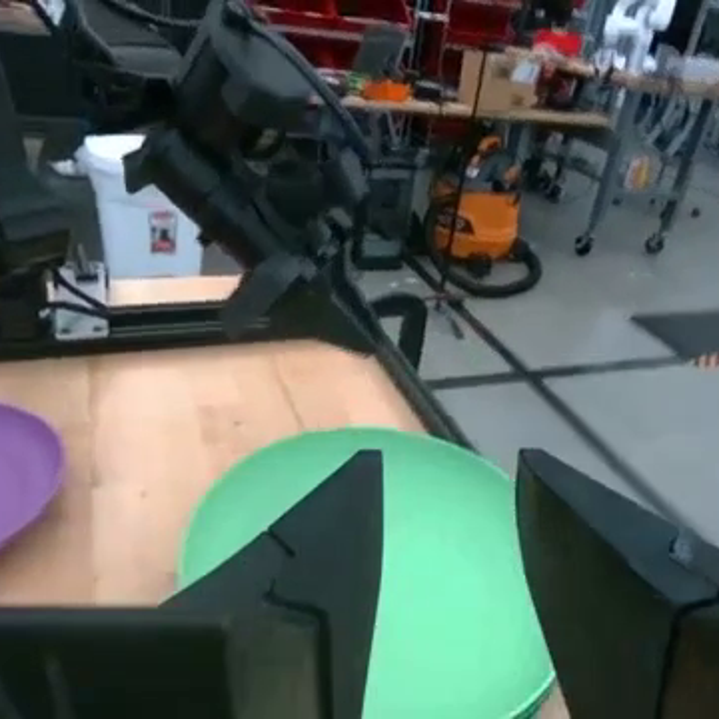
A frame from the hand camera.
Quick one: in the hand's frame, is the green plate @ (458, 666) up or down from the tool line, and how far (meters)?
0.247 meters down
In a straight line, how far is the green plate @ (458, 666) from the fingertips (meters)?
approx 0.318 meters
